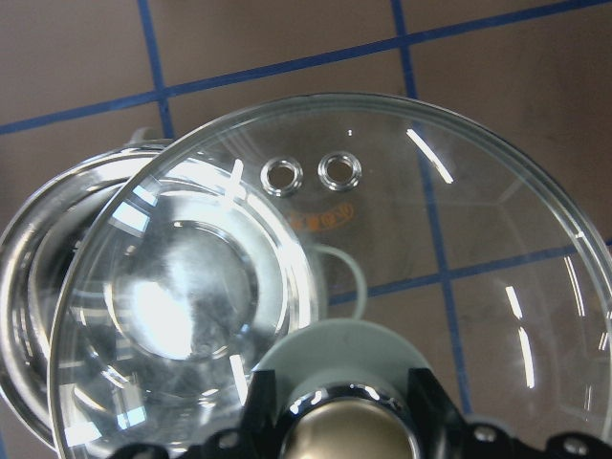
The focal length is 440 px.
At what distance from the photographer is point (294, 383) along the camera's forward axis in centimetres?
14.1

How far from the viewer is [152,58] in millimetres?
422

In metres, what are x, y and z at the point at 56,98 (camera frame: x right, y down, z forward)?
(-0.246, -0.124, 0.425)

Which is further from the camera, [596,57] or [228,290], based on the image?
[596,57]

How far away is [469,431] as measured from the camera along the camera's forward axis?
0.111 meters

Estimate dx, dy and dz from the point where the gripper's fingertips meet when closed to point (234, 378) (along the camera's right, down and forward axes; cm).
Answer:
(-5.5, 2.6, 9.2)

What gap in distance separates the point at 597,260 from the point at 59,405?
0.778ft

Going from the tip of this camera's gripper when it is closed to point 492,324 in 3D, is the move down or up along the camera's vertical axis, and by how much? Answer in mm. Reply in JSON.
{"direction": "down", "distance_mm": 32}

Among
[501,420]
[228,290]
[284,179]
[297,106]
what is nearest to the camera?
[297,106]

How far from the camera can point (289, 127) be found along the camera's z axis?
19.4 centimetres

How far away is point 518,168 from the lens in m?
0.186

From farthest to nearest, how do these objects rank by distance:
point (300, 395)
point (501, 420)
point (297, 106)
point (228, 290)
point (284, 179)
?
point (501, 420) > point (228, 290) > point (284, 179) > point (297, 106) > point (300, 395)

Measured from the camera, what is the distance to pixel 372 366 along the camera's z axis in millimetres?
144

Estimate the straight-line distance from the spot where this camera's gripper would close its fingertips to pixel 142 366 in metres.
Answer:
0.112

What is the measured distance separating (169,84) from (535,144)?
0.356 meters

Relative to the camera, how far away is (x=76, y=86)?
0.424m

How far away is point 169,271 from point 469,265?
0.980ft

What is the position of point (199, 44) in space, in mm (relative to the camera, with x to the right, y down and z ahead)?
(-107, -174, 421)

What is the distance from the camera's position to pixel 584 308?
20.1 centimetres

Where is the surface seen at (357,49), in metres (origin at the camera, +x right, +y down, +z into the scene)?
(0.043, -0.169, 0.420)

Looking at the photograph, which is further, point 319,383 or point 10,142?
point 10,142

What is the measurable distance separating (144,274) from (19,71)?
0.332m

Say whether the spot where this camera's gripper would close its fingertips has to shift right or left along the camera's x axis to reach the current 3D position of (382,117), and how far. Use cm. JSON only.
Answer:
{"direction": "right", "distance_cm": 1.9}

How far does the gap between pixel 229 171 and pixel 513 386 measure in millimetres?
342

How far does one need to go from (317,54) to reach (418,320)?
279 millimetres

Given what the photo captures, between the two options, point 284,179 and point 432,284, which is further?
point 432,284

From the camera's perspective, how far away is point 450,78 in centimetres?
42.1
